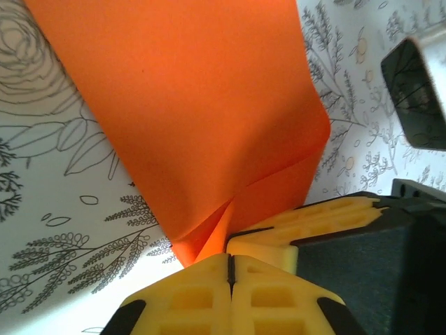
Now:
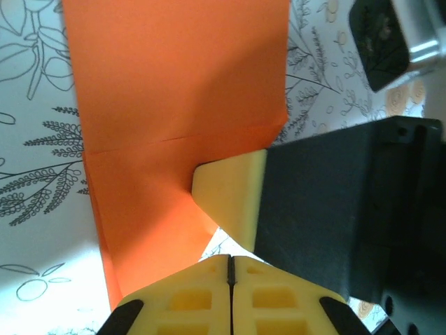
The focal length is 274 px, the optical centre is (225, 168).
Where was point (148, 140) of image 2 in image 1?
[206, 199]
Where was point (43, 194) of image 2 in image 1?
[119, 261]
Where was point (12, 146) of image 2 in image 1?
[95, 224]
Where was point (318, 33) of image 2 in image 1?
[350, 75]
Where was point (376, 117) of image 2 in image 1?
[396, 144]
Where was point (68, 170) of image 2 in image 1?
[140, 237]
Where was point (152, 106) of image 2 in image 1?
[210, 167]
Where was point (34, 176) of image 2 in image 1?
[112, 246]
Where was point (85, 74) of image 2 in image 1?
[155, 149]
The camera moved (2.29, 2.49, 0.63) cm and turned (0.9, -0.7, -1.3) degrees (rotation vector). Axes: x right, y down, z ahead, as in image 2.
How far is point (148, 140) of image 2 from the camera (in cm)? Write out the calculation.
In image 1: (206, 199)
Lens distortion: small
Corrected for the turn = (206, 199) rotated by (-0.9, 0.7, 1.3) degrees = (209, 203)
Shift in y = 203 - 140 = 63 px
Pixels from centre = 203 - 168 = 35 px
Depth = (focal length * move down - pixels from centre * move ahead) / shift = (274 * 2.49 - 35 * 0.63) / 63 = (682.26 - 22.05) / 63 = 660.21 / 63 = 10.5 cm
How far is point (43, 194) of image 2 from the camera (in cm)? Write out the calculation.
In image 1: (119, 261)
Lens distortion: small
Corrected for the turn = (119, 261) rotated by (-0.9, 0.7, 1.3) degrees = (120, 263)
Shift in x = 120 - 43 = 77 px
Pixels from centre = 120 - 225 = -105 px
Depth = (focal length * move right - pixels from centre * move ahead) / shift = (274 * 2.29 - (-105) * 0.63) / 77 = (627.46 - (-66.15)) / 77 = 693.61 / 77 = 9.0 cm
